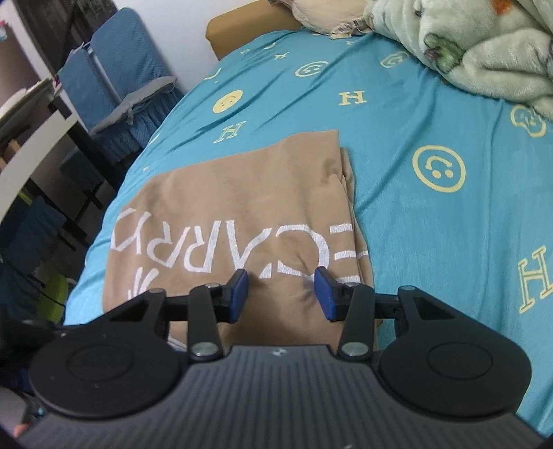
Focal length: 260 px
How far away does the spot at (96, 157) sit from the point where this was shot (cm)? 72.8
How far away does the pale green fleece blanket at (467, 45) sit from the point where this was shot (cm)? 23.7
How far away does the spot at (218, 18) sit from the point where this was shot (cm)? 85.4
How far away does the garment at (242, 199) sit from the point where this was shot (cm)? 21.4
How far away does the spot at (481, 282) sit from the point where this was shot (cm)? 14.6
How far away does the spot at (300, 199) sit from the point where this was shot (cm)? 20.0
